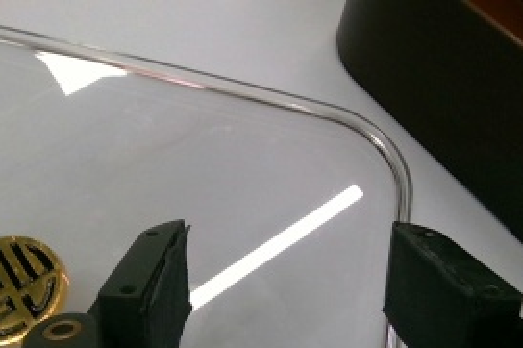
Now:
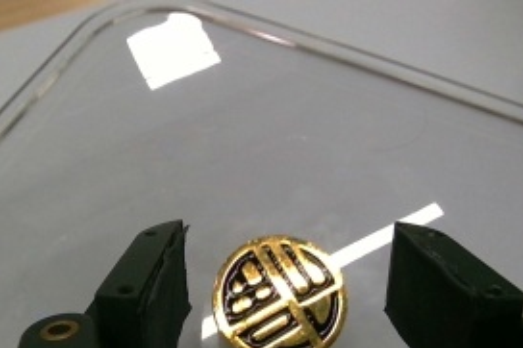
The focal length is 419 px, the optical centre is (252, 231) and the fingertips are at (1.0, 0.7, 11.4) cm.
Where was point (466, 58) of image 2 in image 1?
[248, 57]
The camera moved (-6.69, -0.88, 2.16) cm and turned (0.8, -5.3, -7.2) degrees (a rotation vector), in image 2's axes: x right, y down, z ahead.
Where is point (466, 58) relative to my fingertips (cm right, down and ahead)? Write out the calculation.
In image 1: (248, 57)
Lens distortion: small
Without the rotation = (248, 57) rotated by (-0.8, 5.3, 7.2) degrees = (308, 66)
Disparity in x = 308 − 466 = -158 px
Pixels from centre = 308 − 252 = 56 px
Depth = (focal length × move right − pixels from centre × move ahead) ÷ disparity = (419 × (-6.69) − 56 × 2.16) ÷ (-158) = (-2803.11 − 120.96) ÷ (-158) = -2924.07 ÷ (-158) = 18.5 cm
Right of the camera ≈ 9.6 cm
Down from the camera ≈ -7.7 cm
From the fingertips = (right, down, depth) − fingertips = (9.6, -7.7, 18.5) − (1.0, 0.7, 11.4) = (8.6, -8.4, 7.1) cm
If I closed now, would that point be between the fingertips? no
